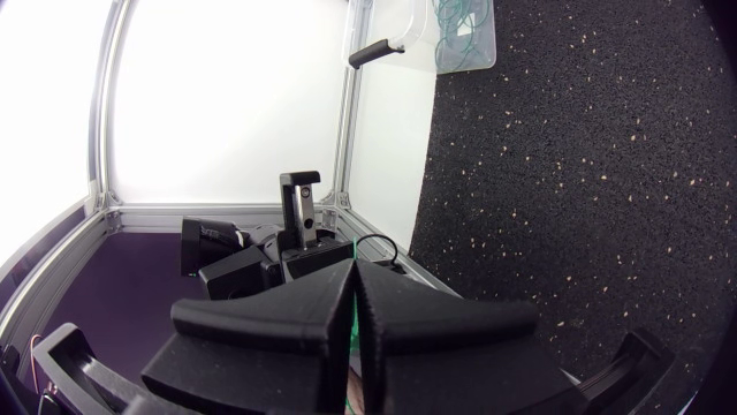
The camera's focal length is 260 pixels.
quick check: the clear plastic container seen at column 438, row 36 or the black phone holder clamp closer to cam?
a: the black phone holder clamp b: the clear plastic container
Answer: a: the black phone holder clamp
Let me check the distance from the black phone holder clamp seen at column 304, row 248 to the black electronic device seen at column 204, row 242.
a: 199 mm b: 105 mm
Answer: b: 105 mm
